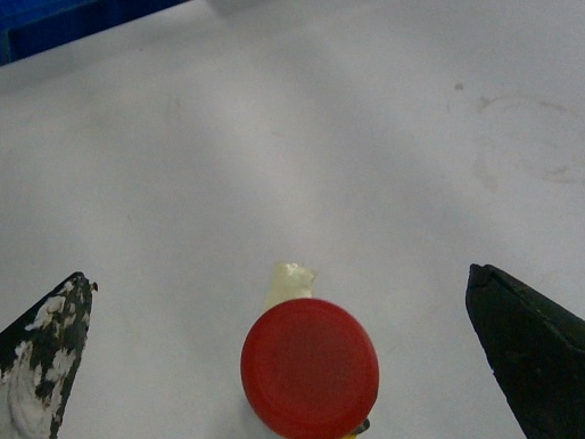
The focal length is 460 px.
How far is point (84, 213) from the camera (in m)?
0.243
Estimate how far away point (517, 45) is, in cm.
29.7
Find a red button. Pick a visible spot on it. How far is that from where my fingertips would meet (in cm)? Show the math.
Where the fingertips would meet: pixel (279, 286), depth ~ 10.0 cm
Red button: pixel (309, 366), depth ~ 11.8 cm
Forward = object depth - fingertip depth = 11.8 - 10.0 = 1.8 cm
Right of the fingertips ~ 0.9 cm
Down from the fingertips ~ 2.5 cm
Distance = sqrt(forward**2 + right**2 + down**2) = sqrt(1.8**2 + 0.9**2 + 2.5**2) = 3.2 cm
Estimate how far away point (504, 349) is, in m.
0.090
